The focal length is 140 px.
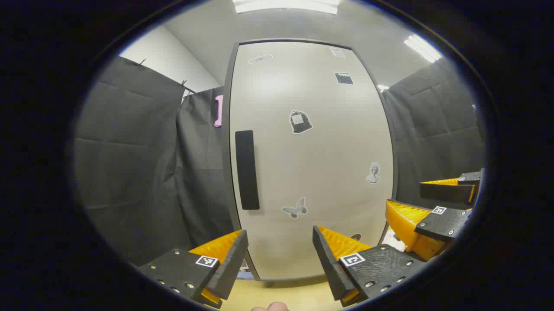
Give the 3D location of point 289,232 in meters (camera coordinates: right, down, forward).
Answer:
(0.027, 0.172, 0.243)

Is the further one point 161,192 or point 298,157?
point 161,192

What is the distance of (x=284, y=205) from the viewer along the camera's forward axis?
9.63 inches

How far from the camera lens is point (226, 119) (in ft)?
0.852

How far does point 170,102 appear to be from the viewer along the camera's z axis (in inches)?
30.24

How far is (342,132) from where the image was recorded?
25.4 cm

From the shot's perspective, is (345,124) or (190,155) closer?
(345,124)

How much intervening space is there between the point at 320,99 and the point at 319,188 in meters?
0.205

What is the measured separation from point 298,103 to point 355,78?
8.07 inches

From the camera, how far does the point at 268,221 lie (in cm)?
24.4

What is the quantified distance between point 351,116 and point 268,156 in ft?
0.665

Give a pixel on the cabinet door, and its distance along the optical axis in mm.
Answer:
[311,164], 249 mm

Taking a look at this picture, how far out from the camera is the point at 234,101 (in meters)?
0.257

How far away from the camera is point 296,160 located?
24.9 centimetres

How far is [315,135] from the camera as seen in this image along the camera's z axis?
0.252 meters

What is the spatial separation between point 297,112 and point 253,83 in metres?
0.124

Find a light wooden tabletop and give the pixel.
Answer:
(277, 296)

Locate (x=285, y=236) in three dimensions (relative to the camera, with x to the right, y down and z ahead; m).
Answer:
(0.020, 0.184, 0.243)
